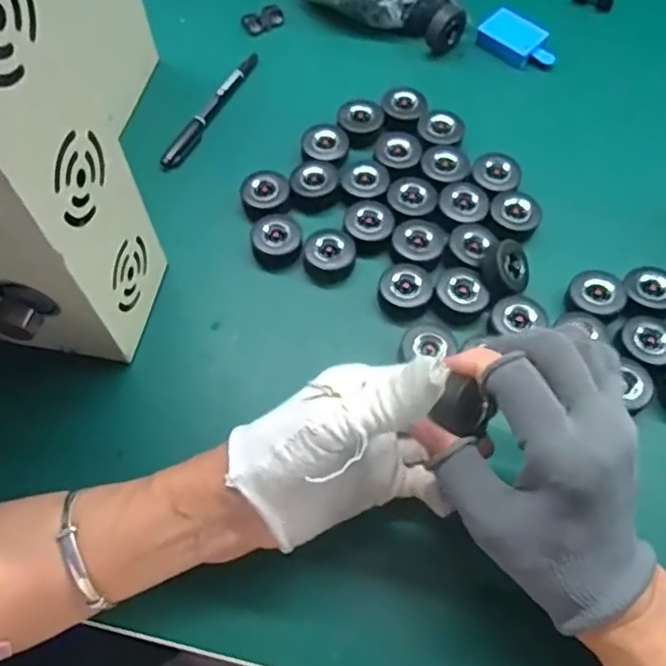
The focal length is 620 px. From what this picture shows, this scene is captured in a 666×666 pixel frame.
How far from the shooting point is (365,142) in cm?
49.6

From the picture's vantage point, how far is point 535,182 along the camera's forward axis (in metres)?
0.524

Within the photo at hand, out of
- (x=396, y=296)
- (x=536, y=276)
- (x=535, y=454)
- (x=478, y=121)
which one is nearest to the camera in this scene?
(x=535, y=454)

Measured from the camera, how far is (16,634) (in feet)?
1.009

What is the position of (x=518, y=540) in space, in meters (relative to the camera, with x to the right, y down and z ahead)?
(0.085, 0.095, 0.283)

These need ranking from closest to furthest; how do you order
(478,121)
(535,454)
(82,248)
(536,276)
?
(535,454)
(82,248)
(536,276)
(478,121)

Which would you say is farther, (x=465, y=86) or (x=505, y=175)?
(x=465, y=86)

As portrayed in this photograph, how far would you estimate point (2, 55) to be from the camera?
24.1 centimetres

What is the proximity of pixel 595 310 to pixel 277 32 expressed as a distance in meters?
0.373

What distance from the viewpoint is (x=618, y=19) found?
58.4 cm

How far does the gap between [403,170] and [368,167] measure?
0.089 ft

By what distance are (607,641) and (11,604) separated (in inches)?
11.29

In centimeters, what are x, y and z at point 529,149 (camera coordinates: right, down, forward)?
(16.6, -15.5, 53.3)

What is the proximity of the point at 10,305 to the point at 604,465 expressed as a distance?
1.055 ft

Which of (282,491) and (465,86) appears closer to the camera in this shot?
(282,491)

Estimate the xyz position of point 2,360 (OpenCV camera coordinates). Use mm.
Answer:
(-224, 19, 415)

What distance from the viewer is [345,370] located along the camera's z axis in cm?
34.7

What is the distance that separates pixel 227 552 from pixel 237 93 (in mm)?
382

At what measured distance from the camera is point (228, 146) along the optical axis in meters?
0.511

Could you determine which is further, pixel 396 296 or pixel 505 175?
pixel 505 175

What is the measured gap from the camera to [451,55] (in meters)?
0.560

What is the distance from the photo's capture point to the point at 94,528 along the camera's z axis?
30.8 cm

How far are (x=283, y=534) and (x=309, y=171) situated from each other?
11.00 inches
